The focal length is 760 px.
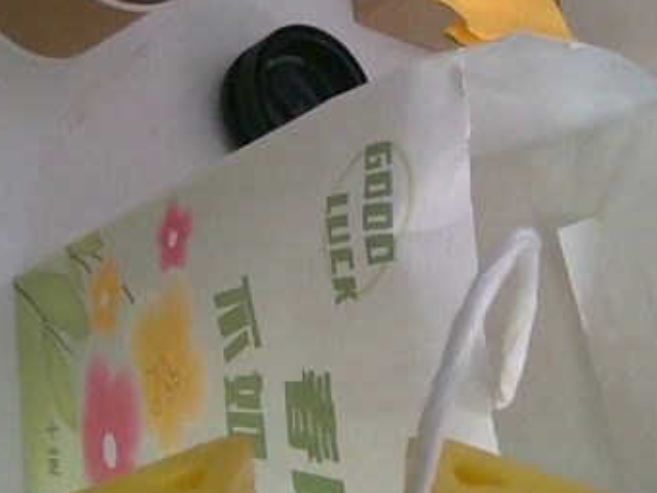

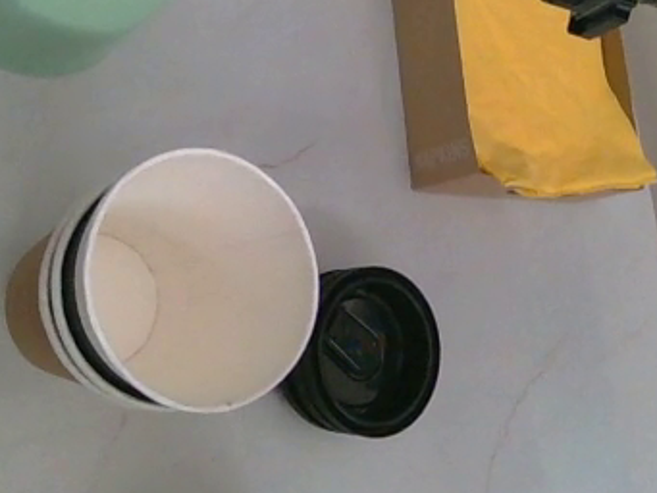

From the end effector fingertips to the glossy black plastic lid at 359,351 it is 33 cm.
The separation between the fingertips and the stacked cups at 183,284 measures 25 cm.
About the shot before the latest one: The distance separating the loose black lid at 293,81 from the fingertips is 38 cm.
